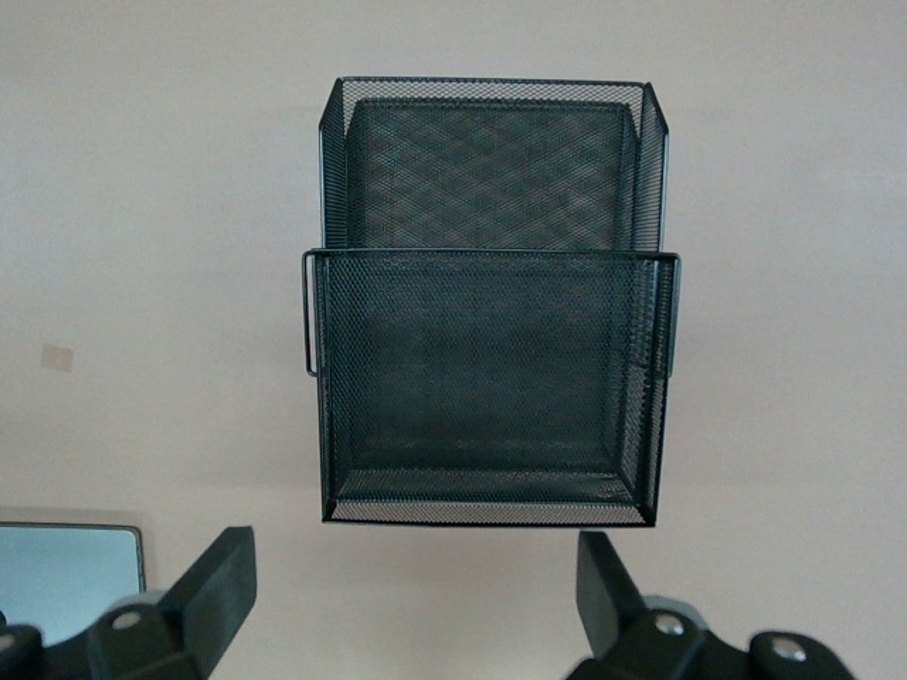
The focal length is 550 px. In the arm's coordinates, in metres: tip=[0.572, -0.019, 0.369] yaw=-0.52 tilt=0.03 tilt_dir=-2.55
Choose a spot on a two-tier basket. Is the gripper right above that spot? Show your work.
Two-tier basket: pixel (489, 384)
Spot straight below the gripper: (446, 350)
Offset right in the image ≈ 0.041 m
Offset up in the image ≈ -0.034 m
Image right, in the arm's axes = (cos(yaw), sin(yaw)) = (cos(-0.52), sin(-0.52)) = (0.868, -0.497)
Image up, in the arm's axes = (-sin(yaw), cos(yaw)) = (0.497, 0.868)
Move = offset right × image right + offset up × image up = 0.041 × (0.868, -0.497) + (-0.034) × (0.497, 0.868) = (0.019, -0.050) m
Goal = tip + move = (0.572, -0.019) + (0.019, -0.050) = (0.591, -0.069) m
Distance to move = √(0.019² + (-0.050)²) = 0.053 m
Lined up (within 0.02 m)? 0.053 ≥ 0.02, so no
